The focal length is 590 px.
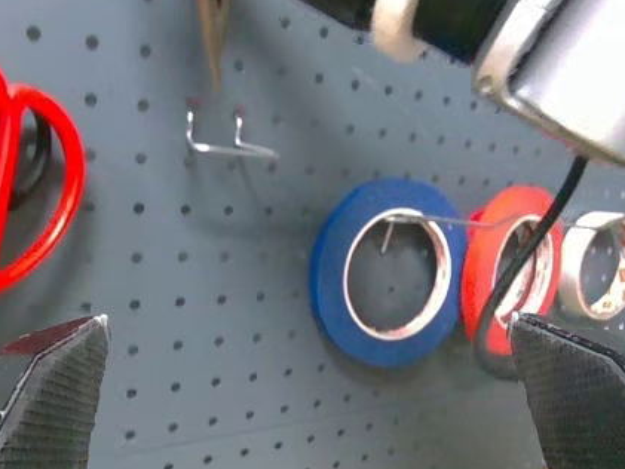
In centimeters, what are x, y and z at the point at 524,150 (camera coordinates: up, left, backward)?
(6.0, -15.2, -44.3)

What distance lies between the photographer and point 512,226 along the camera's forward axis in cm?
40.5

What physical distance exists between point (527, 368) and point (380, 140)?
0.888ft

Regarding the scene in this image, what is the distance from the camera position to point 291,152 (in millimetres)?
328

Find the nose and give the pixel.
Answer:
(208, 0)

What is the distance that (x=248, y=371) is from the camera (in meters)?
0.346

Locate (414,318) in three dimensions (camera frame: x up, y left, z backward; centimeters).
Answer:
(-5.7, -6.8, -39.9)

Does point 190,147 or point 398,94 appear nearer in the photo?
point 190,147

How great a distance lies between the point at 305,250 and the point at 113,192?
0.387 feet

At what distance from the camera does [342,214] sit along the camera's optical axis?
345 millimetres

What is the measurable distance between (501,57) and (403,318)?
9.50 inches

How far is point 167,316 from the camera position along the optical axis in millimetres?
307

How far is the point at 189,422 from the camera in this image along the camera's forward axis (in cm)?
33.2

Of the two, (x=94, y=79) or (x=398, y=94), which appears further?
(x=398, y=94)

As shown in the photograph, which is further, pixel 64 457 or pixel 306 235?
pixel 306 235

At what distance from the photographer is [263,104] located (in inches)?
12.31

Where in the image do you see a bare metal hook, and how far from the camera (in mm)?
(238,150), 305 mm

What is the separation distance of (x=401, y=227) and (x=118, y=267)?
177mm

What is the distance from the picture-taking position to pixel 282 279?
1.124ft
